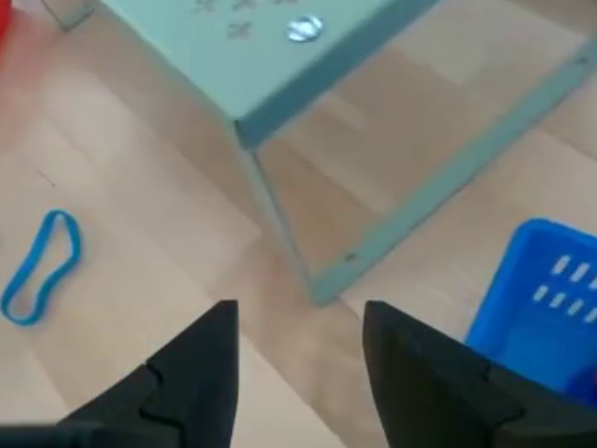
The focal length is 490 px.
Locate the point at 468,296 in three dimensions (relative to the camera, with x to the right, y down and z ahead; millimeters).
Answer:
(79, 35, 237)

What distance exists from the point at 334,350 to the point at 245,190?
105 mm

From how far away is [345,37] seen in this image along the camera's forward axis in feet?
0.40

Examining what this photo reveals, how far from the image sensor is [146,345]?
0.25 meters

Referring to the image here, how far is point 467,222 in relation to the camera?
0.835ft

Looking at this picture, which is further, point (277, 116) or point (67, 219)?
point (67, 219)

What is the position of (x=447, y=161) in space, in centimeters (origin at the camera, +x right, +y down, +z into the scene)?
(7.9, -3.3, 27.1)

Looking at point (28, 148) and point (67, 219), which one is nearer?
point (67, 219)

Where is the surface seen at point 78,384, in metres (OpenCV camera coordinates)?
(-0.116, 0.085, 0.247)

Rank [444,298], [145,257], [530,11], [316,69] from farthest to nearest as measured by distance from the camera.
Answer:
1. [530,11]
2. [145,257]
3. [444,298]
4. [316,69]

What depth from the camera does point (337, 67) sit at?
126mm

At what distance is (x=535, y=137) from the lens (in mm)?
270

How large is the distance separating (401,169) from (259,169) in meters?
0.15

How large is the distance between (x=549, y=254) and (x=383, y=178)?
0.10m

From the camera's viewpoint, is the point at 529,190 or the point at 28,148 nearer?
the point at 529,190

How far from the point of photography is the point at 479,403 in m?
0.06

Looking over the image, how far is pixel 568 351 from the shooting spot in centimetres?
21.7

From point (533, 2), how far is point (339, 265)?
0.20 m

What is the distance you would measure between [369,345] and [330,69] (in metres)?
0.07

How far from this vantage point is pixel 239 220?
0.28 metres

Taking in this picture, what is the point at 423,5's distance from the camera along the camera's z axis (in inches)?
5.27

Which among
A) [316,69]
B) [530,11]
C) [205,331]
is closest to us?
[205,331]

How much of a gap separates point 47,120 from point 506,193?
300mm
